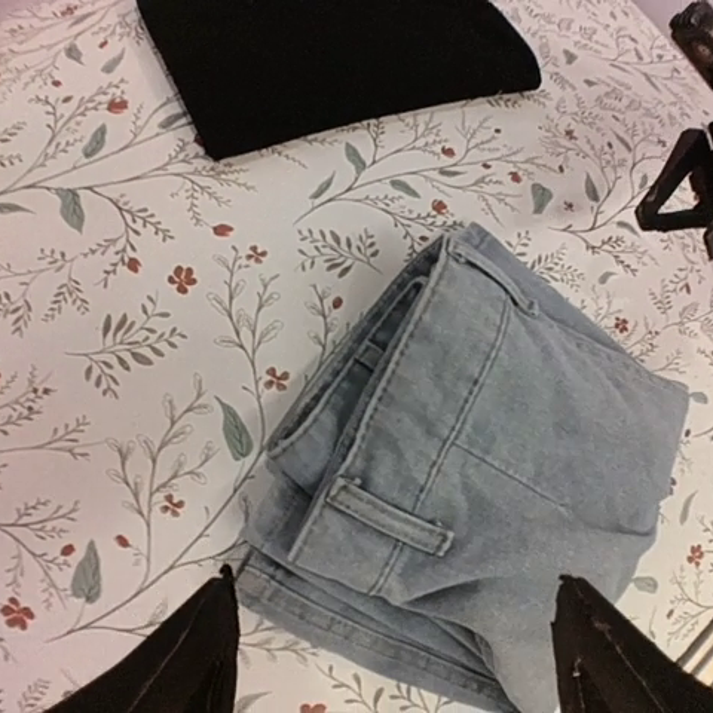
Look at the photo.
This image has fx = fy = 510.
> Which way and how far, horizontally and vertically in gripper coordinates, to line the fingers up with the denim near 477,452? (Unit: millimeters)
Right by 37 millimeters and down by 54 millimeters
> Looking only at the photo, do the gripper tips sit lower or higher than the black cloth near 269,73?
Lower
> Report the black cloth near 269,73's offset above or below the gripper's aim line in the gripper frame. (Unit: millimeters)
Up by 127 millimeters
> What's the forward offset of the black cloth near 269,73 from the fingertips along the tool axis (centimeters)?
~29.9 centimeters
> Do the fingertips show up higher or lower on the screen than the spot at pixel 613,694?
Higher
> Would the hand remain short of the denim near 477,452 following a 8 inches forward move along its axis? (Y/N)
N
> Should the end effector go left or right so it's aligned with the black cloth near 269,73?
Left
